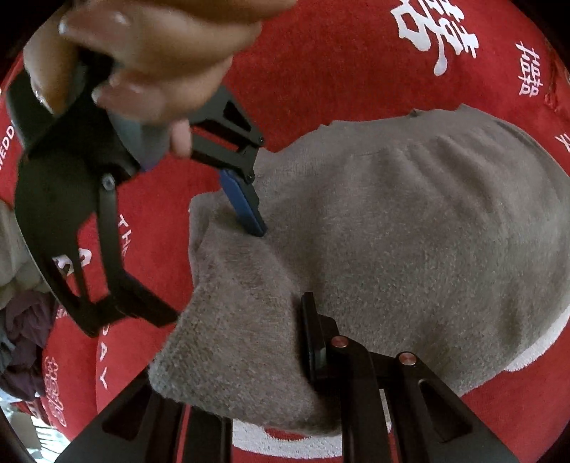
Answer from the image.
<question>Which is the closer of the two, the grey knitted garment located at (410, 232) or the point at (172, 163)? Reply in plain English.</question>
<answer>The grey knitted garment located at (410, 232) is closer to the camera.</answer>
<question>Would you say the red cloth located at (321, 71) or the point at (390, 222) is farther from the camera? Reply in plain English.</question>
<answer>The red cloth located at (321, 71) is further away.</answer>
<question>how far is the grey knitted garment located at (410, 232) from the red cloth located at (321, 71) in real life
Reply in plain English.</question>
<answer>Just about 19.7 centimetres.</answer>
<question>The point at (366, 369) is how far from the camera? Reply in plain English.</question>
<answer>Estimated at 6.2 centimetres.</answer>
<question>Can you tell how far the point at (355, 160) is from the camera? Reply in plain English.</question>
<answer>It's about 17.3 centimetres away.</answer>
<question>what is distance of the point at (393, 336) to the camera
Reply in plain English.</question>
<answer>The point at (393, 336) sits about 10.2 centimetres away.</answer>
